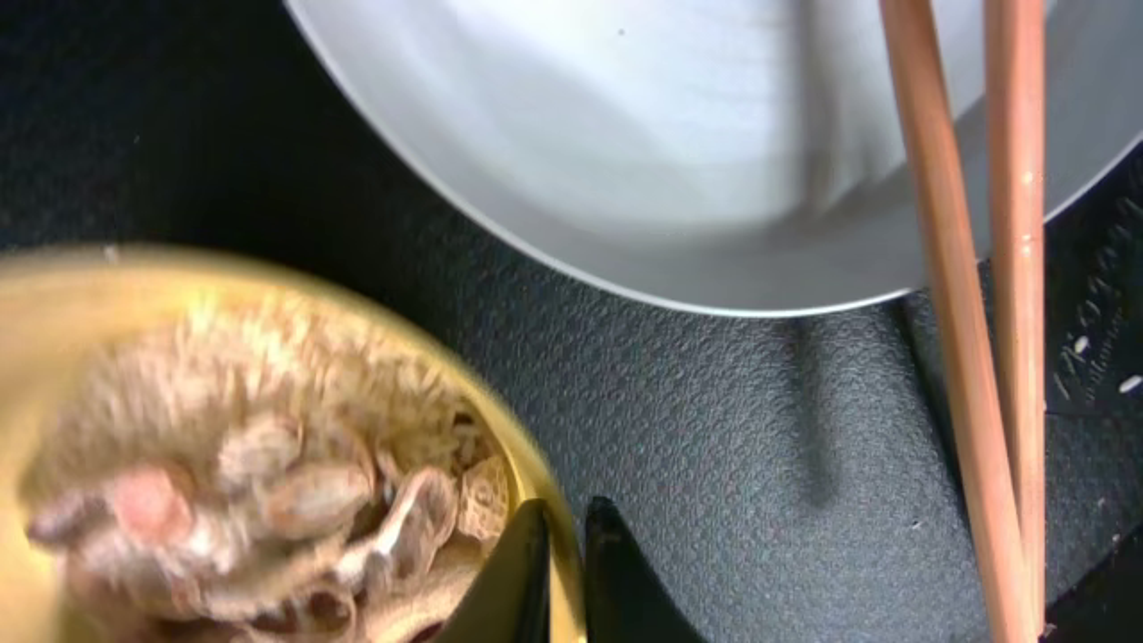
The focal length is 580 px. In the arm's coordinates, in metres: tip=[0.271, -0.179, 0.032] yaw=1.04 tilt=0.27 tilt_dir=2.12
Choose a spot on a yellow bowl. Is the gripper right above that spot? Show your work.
Yellow bowl: at (90, 295)
Spot straight below the gripper: (545, 430)
Offset right in the image ≈ -0.084 m
Offset up in the image ≈ 0.036 m
Image right, in the arm's axes = (cos(yaw), sin(yaw)) = (cos(1.04), sin(1.04)) = (0.506, 0.862)
Image up, in the arm's axes = (-sin(yaw), cos(yaw)) = (-0.862, 0.506)
Move = offset right · image right + offset up · image up = -0.084 · (0.506, 0.862) + 0.036 · (-0.862, 0.506) = (-0.074, -0.054) m
Goal = tip + move = (0.271, -0.179) + (-0.074, -0.054) = (0.197, -0.233) m
Distance to move = √((-0.074)² + (-0.054)²) = 0.092 m
Lined up (within 0.02 m)? 0.092 ≥ 0.02, so no
